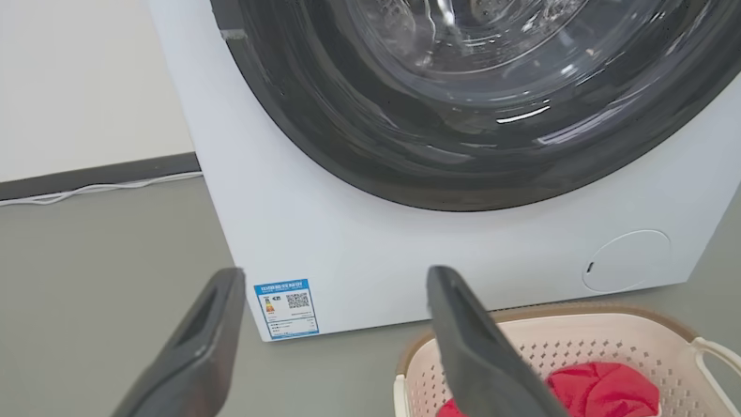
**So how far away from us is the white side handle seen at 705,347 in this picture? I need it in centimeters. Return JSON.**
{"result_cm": 42.1}

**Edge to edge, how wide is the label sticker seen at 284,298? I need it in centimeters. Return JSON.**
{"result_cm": 6.7}

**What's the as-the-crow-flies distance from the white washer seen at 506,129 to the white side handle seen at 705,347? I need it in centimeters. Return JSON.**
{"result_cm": 27.5}

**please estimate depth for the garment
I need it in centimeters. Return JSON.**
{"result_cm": 46.3}

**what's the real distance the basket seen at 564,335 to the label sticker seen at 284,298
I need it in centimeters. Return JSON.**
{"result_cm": 32.9}

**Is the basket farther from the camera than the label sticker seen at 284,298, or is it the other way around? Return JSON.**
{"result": "label sticker"}

